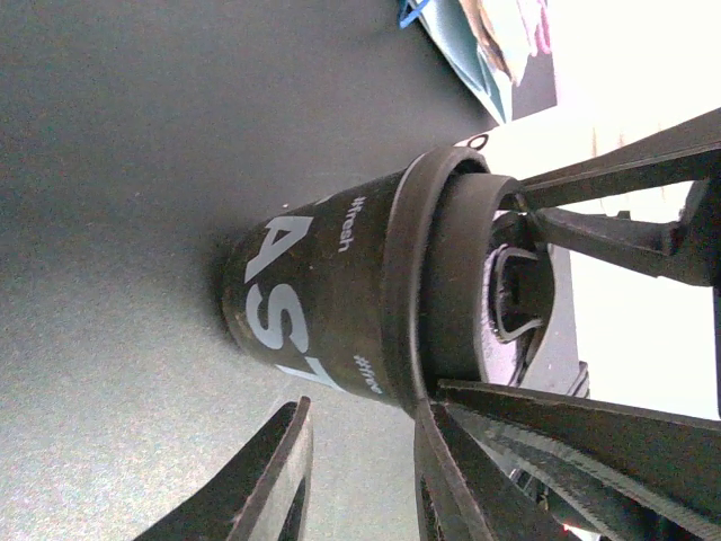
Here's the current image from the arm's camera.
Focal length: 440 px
Q: What's the difference between how far the black paper cup located at <317, 293> is and how far the point at <270, 479> is from the camera? Report lengths in centimeters.
A: About 6.4 cm.
Q: In this picture, how far from the camera is the point at <410, 472>? Report lengths in centimeters.
A: About 28.2 cm.
Q: how much further back is the point at <309, 317> compared to the point at <514, 425>
Report lengths in centimeters.
A: About 3.2 cm.
Q: Could you estimate how far the point at <161, 436> is from the camera? Report lengths in centimeters.
A: About 15.6 cm.
Q: Estimate the real-world distance between the point at <270, 479> and the black paper cup located at <317, 293>. Report lengths in centimeters.
A: About 6.9 cm.
Q: I'd like the distance from the camera to the point at <610, 523>. Report lengths in centimeters.
A: About 10.7 cm.
